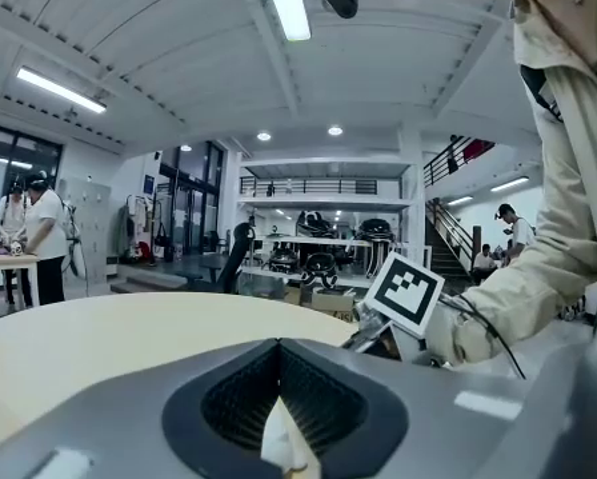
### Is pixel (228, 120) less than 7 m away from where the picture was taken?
Yes

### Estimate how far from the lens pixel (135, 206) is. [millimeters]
Approx. 3546 mm

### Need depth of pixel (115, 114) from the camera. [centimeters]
Approx. 219.8 cm

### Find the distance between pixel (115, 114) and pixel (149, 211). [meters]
Approx. 2.236 m

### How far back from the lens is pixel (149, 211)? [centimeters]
Approx. 386.7 cm

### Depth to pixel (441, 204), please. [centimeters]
Approx. 635.9 cm

